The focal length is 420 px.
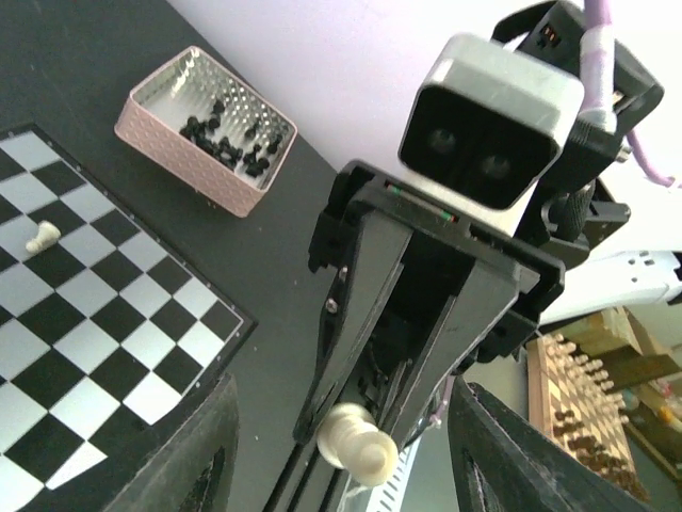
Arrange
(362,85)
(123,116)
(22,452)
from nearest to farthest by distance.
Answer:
(22,452) < (123,116) < (362,85)

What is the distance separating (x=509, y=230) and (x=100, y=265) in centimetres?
32.0

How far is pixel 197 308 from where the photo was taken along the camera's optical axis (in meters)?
0.384

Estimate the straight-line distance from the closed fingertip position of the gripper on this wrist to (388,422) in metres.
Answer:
0.036

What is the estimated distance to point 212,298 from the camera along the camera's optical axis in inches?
15.78

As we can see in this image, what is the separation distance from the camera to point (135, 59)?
528 mm

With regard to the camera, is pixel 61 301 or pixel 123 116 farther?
pixel 123 116

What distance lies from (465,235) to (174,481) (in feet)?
0.422

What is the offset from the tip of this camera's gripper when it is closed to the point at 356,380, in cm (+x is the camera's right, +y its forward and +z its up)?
(1.5, 37.9, -10.5)

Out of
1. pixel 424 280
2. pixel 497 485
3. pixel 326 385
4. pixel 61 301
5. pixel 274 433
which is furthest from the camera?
pixel 274 433

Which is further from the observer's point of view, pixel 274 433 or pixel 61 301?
pixel 274 433

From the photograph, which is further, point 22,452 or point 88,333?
point 88,333

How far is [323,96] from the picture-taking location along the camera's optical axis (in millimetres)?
690

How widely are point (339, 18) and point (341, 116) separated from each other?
5.68 inches

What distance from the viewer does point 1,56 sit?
40.6 cm

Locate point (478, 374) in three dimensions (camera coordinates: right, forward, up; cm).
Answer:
(21.1, 64.6, -18.0)

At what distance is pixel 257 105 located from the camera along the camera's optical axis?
1.897ft

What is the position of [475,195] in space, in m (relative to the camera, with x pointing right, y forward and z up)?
(0.047, 0.149, 0.023)

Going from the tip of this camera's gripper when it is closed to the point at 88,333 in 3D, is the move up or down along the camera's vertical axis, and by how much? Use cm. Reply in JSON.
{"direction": "down", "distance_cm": 2.3}

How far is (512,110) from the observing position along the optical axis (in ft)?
0.364

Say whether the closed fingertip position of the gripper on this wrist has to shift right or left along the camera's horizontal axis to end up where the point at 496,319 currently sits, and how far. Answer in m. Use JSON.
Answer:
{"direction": "right", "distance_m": 0.051}

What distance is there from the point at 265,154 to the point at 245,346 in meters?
0.284

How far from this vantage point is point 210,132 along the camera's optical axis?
0.538 metres

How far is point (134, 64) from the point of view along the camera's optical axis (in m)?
0.522

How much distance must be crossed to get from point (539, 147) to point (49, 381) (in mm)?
327

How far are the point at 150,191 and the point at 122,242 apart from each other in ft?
0.288

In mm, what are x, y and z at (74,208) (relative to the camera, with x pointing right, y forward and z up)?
(-232, 357, 43)
